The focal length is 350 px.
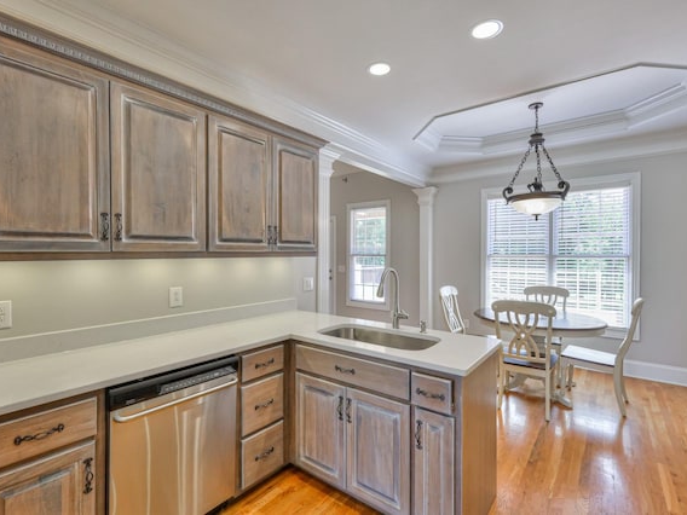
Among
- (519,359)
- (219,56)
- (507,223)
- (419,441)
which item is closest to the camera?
(419,441)

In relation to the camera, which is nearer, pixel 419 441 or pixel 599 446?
pixel 419 441

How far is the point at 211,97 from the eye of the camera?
2.08m

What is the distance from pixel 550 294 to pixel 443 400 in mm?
3171

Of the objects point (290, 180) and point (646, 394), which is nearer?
point (290, 180)

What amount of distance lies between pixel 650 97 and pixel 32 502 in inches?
195

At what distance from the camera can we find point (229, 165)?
2199 mm

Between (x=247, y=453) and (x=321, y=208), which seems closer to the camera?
(x=247, y=453)

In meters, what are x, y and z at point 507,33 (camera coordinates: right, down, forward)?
(0.95, -1.30, 2.03)

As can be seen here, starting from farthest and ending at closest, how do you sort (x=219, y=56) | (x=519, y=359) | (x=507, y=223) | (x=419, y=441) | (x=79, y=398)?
1. (x=507, y=223)
2. (x=519, y=359)
3. (x=219, y=56)
4. (x=419, y=441)
5. (x=79, y=398)

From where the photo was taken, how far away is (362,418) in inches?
74.6

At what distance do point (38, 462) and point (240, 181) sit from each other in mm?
1646

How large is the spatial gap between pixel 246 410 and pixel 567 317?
3201mm

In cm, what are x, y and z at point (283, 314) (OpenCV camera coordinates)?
(-49, 47, 288)

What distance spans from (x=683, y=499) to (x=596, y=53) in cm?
275

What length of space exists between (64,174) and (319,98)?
75.7 inches

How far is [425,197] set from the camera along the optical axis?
5.33 m

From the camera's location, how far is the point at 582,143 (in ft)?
13.3

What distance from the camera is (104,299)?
1.96 m

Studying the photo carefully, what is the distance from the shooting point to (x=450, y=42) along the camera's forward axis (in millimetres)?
2121

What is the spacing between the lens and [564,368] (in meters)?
3.54

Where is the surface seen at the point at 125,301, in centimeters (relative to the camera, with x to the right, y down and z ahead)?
(-128, 26, 204)

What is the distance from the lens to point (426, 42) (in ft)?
6.96
